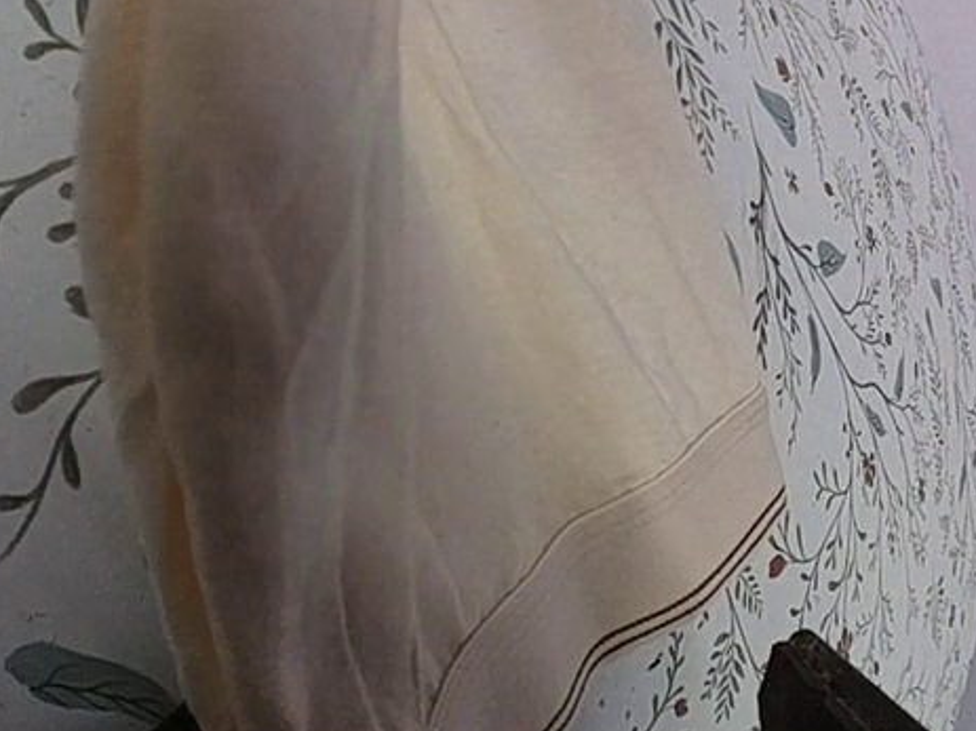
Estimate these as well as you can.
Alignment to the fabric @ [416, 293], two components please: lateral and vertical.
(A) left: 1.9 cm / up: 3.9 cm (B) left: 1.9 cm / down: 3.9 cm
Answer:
A
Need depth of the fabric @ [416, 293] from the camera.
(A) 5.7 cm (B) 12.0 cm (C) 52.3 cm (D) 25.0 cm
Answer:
B
